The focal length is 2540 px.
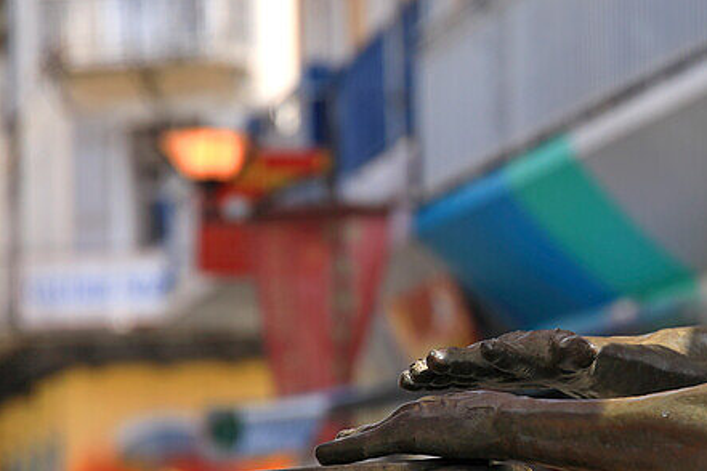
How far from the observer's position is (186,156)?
18779 mm

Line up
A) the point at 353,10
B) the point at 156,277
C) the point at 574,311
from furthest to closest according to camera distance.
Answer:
the point at 156,277 → the point at 353,10 → the point at 574,311

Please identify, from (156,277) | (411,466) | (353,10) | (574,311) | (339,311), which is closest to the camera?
(411,466)

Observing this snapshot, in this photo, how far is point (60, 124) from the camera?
3564 cm

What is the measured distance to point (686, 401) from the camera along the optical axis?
2.82 metres

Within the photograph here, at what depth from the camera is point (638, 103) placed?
37.6 ft

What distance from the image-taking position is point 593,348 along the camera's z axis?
3308 mm

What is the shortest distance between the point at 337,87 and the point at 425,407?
16095mm

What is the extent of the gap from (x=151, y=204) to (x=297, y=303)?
17.0 metres

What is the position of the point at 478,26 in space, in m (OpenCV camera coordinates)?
(0.67, -1.12, 13.62)

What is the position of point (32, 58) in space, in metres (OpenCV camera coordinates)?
(-4.43, -2.45, 35.67)

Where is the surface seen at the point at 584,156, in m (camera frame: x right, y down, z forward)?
(1.11, -0.38, 12.16)

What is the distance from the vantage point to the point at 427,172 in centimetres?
1484

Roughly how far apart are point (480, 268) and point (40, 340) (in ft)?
65.3

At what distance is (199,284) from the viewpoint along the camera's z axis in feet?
81.0

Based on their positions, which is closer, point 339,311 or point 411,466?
point 411,466

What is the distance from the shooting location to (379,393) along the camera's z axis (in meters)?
15.2

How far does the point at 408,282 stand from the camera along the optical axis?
16.8 m

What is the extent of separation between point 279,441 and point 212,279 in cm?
607

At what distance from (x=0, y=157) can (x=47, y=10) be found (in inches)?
268

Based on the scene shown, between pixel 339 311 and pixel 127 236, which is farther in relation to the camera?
pixel 127 236

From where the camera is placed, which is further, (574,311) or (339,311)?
(339,311)

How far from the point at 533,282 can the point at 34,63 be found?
22270 mm
